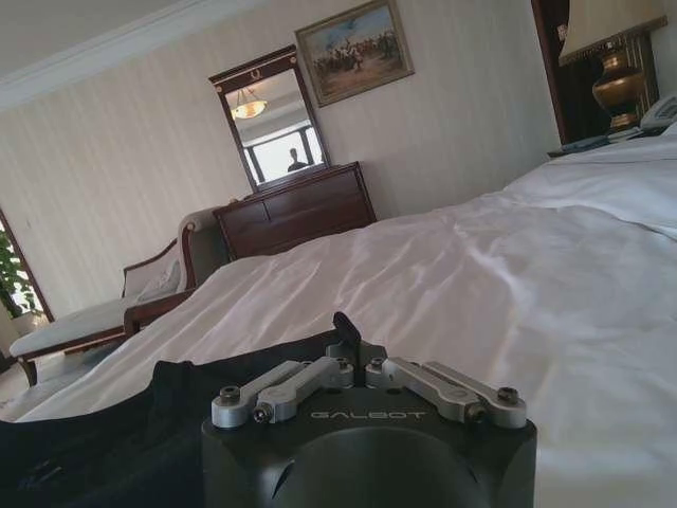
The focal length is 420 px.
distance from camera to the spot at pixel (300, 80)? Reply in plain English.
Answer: Its depth is about 10.8 ft.
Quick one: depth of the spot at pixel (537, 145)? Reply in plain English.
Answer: The spot at pixel (537, 145) sits about 10.7 ft away.
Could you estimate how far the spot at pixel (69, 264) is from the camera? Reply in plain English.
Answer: The depth is 12.6 ft.
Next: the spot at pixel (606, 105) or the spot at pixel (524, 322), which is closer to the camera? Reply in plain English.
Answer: The closer one is the spot at pixel (524, 322).
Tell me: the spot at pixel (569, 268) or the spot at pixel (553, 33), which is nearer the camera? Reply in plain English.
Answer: The spot at pixel (569, 268) is the nearer one.
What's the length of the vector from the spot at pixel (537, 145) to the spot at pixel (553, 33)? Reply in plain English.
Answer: The distance is about 2.6 ft.
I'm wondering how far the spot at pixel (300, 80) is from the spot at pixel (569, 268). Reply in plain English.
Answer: My estimate is 10.3 ft.
